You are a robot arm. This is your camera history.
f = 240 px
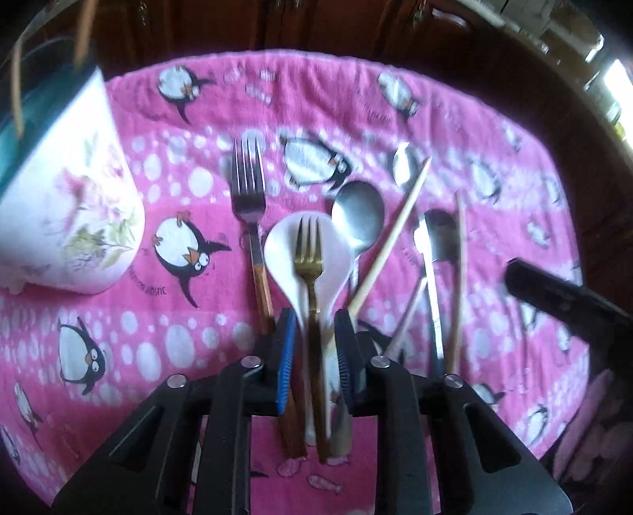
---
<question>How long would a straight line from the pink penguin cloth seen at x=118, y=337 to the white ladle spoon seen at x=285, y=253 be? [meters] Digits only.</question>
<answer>0.121</answer>
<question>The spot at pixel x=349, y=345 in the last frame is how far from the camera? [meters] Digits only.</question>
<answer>0.090</answer>
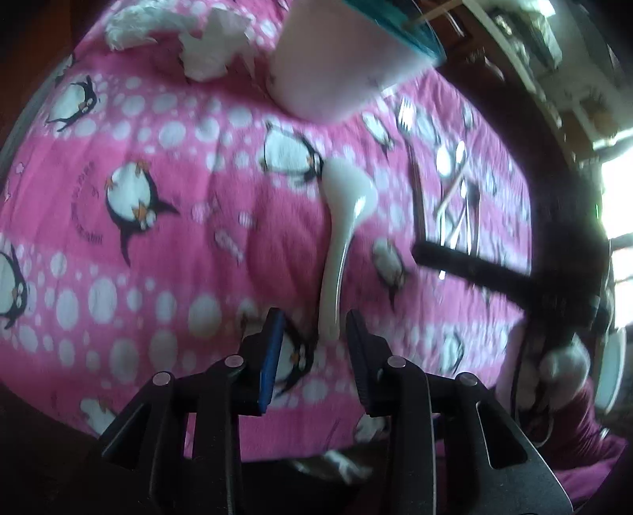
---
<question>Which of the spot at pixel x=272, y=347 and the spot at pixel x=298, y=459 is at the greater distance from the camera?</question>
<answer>spot at pixel x=298, y=459</answer>
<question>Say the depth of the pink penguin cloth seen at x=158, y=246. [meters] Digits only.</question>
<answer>0.113</answer>
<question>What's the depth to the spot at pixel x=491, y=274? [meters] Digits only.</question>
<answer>0.114</answer>
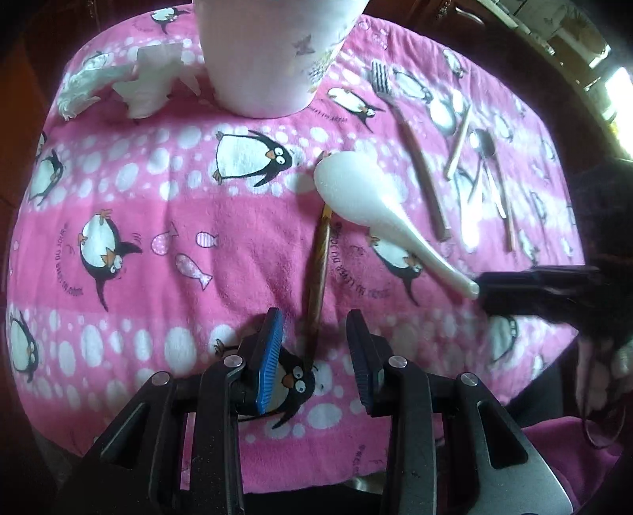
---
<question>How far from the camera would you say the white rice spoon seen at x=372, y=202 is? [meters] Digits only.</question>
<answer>0.138</answer>
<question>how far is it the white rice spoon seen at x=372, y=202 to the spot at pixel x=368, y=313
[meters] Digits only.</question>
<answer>0.064</answer>
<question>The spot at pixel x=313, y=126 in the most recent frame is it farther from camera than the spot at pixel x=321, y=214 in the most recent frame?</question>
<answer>yes</answer>
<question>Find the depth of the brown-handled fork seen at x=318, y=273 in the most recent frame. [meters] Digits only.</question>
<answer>0.134</answer>
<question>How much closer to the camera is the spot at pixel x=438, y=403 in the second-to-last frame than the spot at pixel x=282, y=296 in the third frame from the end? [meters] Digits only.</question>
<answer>0.075</answer>
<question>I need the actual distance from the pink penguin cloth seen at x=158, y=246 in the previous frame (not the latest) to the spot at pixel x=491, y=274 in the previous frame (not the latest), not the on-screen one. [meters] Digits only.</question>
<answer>0.188</answer>
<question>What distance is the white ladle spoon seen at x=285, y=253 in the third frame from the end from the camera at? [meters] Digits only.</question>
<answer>0.147</answer>
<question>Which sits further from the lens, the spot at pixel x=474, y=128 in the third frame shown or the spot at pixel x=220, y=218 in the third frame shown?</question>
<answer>spot at pixel x=474, y=128 in the third frame shown</answer>
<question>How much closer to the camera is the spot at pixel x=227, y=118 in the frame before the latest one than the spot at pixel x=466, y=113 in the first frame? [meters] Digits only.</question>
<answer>0.050</answer>
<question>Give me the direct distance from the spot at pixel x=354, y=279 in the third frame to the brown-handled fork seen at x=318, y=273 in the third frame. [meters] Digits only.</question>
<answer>0.021</answer>
